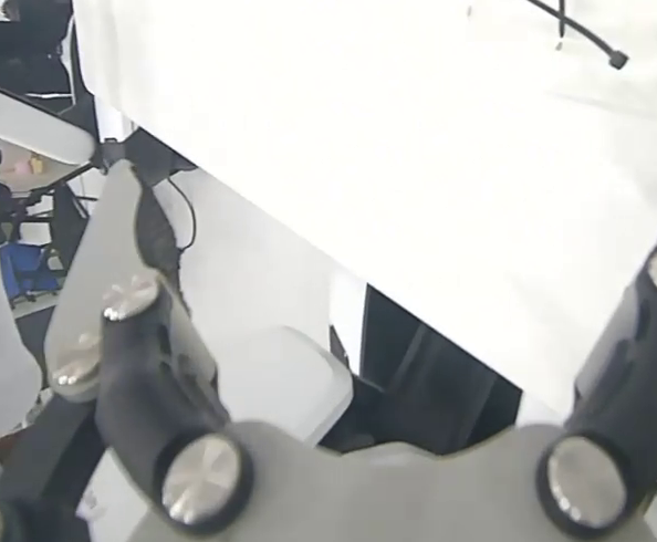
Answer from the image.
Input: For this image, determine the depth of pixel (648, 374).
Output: 6.6 centimeters.
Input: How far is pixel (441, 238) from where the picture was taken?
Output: 27.3 centimeters.
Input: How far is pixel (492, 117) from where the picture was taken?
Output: 21.5 centimeters.
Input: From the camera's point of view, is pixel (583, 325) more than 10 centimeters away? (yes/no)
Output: Yes.
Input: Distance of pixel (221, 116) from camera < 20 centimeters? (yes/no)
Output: No.
